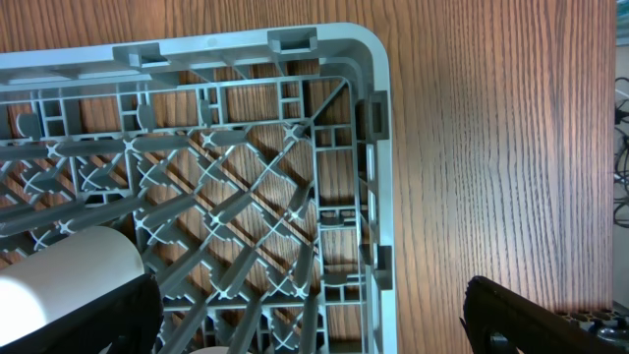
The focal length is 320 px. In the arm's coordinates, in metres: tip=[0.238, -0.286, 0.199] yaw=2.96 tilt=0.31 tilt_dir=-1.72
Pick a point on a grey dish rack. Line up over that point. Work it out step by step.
Grey dish rack: pixel (128, 72)
Where the gripper would land: (315, 187)
Gap right in the picture: about -0.136 m
Gap up in the picture: about 0.092 m
Picture right, in the arm's axes = (cos(yaw), sin(yaw)) = (cos(2.96), sin(2.96)) = (-0.984, 0.181)
Picture up, in the arm's axes = (-sin(yaw), cos(yaw)) = (-0.181, -0.984)
Move = gap right * picture right + gap up * picture up = -0.136 * (-0.984, 0.181) + 0.092 * (-0.181, -0.984) = (0.117, -0.115) m
Target = tip + move = (0.238, -0.286) + (0.117, -0.115) = (0.355, -0.401) m
Distance to move = sqrt(0.117^2 + (-0.115)^2) = 0.164 m
Lined up to begin with (within 0.02 m)? 0.164 >= 0.02, so no
